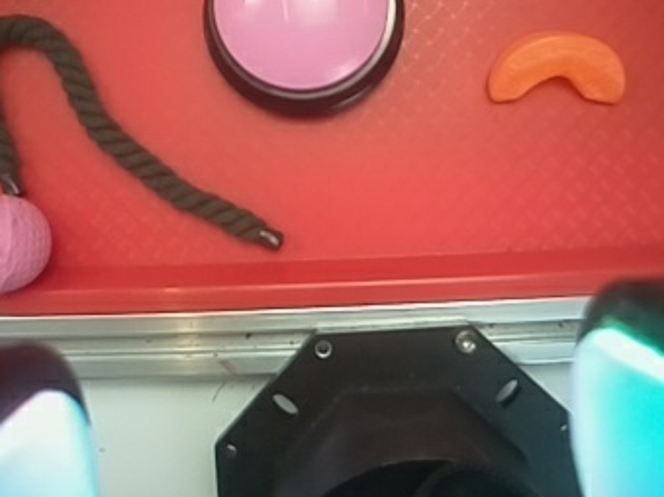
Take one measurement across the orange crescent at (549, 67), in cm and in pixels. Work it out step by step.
Real span ~ 5.9 cm
Edge pixels: (492, 66), (624, 69)
Apparent span = sqrt((624 - 492)**2 + (69 - 66)**2) = 132 px
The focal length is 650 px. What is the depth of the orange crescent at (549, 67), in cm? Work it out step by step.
Distance = focal length * real span / apparent span = 650 * 5.9 / 132 = 29.1 cm
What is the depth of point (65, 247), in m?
0.288
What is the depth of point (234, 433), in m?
0.262
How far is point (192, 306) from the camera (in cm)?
28.2
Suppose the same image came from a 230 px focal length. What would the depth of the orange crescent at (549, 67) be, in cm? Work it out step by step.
Distance = focal length * real span / apparent span = 230 * 5.9 / 132 = 10.3 cm
